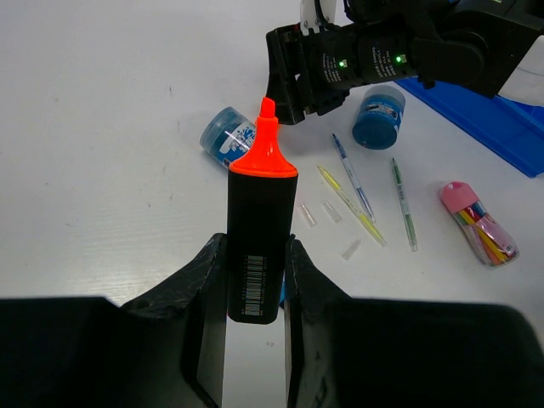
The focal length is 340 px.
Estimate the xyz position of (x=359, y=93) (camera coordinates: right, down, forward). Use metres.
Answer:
(0.143, -0.184, 0.542)

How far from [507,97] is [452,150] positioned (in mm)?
319

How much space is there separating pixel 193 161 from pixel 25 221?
0.199 meters

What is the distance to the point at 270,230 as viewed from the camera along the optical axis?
0.135 metres

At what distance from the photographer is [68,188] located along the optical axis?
388 mm

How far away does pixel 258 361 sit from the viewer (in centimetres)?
37.7

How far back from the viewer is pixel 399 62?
29.2 cm

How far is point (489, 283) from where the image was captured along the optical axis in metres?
0.484

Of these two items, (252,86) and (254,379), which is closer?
(254,379)

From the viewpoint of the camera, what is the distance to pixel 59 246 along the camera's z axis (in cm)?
36.6

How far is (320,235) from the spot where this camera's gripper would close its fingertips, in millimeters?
305

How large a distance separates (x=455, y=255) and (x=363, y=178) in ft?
0.577

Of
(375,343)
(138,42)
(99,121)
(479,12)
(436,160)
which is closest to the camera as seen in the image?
(375,343)

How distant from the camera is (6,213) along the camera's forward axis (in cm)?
36.4

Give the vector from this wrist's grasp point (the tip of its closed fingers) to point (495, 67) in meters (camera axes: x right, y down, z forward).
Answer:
(0.171, -0.120, 0.094)

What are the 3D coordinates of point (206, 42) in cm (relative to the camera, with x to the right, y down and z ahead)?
(-10.0, -24.8, 50.1)

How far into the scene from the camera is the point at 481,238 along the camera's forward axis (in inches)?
18.47

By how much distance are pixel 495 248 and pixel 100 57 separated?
0.605 metres

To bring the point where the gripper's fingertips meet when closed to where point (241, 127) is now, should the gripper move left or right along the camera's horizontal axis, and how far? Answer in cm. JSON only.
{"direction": "left", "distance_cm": 3.0}

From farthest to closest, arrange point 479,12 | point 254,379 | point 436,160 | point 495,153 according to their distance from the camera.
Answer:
1. point 495,153
2. point 436,160
3. point 254,379
4. point 479,12

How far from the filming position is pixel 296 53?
34.7 cm

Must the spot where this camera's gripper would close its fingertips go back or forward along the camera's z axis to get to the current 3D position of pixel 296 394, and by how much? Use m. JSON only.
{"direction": "back", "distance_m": 0.068}

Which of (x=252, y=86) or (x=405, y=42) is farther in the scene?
(x=252, y=86)

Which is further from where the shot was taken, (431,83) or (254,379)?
(254,379)

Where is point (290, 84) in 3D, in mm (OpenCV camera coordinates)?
(20, -134, 364)

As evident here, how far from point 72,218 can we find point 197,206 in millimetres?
141

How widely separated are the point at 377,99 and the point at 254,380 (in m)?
0.399
